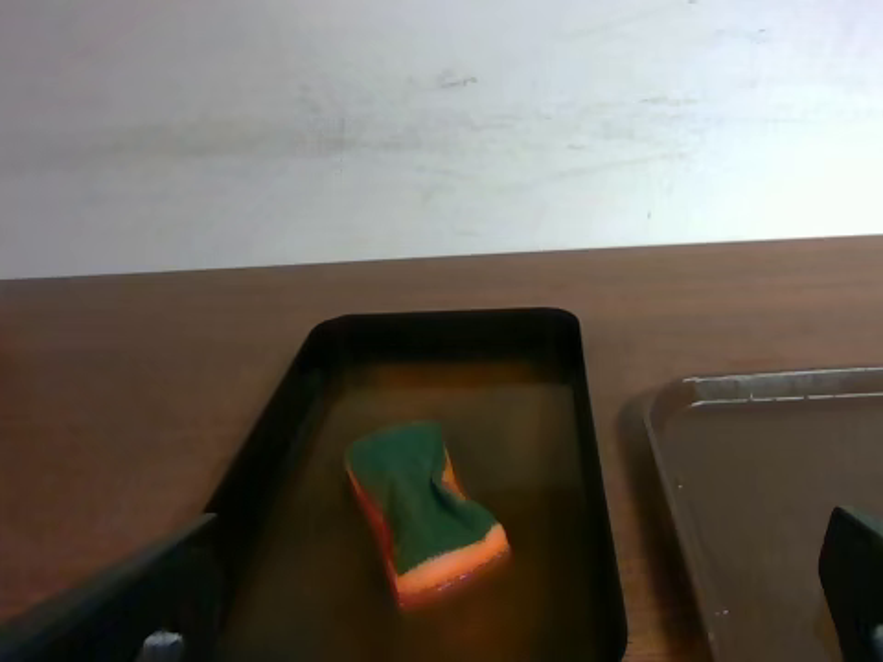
How far does the hand have to reach forward to get level with the sponge (mm)?

approx. 129 millimetres

For alignment with the sponge, what lateral step should the arm take (mm)?

left: 39 millimetres

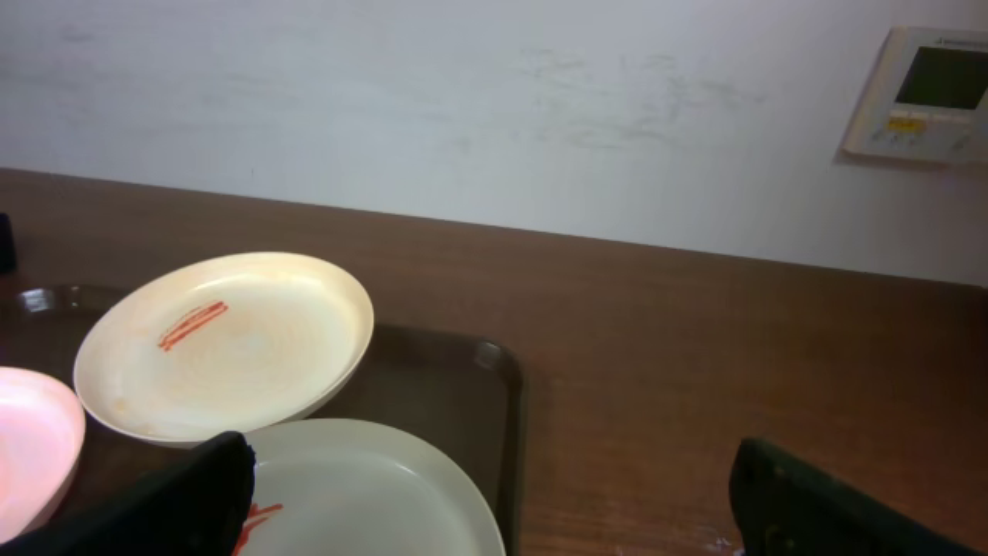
How far does the hand have to reach forward to get level with the plate at pixel (224, 349) (mm)?

approx. 230 millimetres

For alignment with the plate at pixel (224, 349), what lateral step should the arm take (mm)?

left: 191 millimetres

